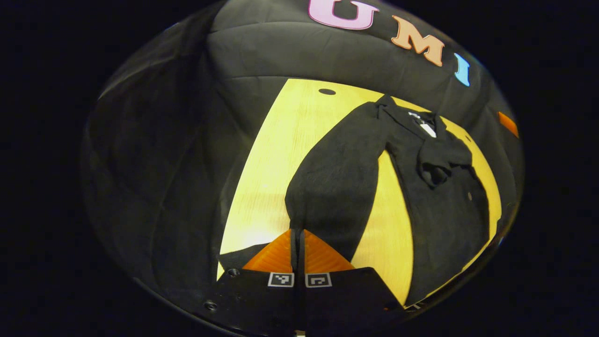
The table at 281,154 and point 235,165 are 69 centimetres apart.
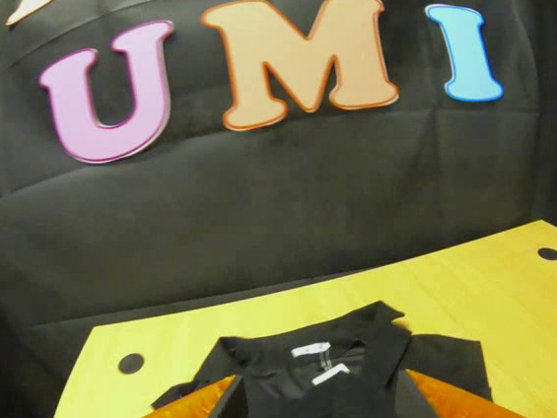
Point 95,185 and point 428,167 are 70 centimetres apart.
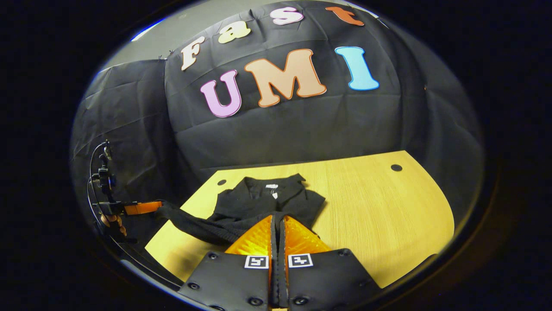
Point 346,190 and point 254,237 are 43 centimetres apart.
